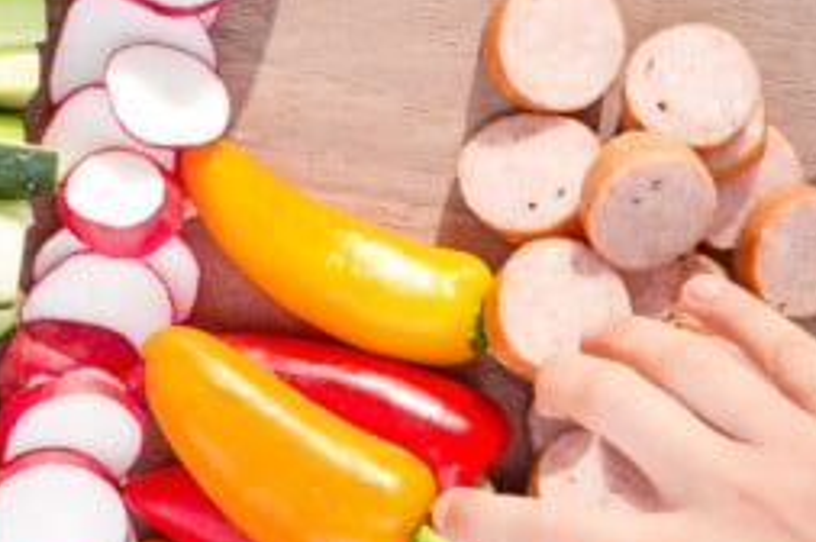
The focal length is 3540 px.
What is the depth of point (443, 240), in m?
0.774
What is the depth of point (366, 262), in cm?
75.7
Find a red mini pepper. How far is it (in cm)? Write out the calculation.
Position in the image: (388, 401)
Edges: (220, 333), (501, 450)
Size in pixels = sqrt((501 - 220)^2 + (450 - 333)^2) = 304 px
Real size: about 6.5 cm
Distance from the camera = focal length * real size / size in pixels = 3540 * 6.5 / 304 = 75.7 cm
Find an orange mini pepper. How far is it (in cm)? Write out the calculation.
Position in the image: (337, 262)
Edges: (182, 175), (482, 343)
Size in pixels = sqrt((482 - 182)^2 + (343 - 175)^2) = 344 px
Real size: about 7.4 cm
Distance from the camera = focal length * real size / size in pixels = 3540 * 7.4 / 344 = 76.2 cm
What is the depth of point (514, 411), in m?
0.776
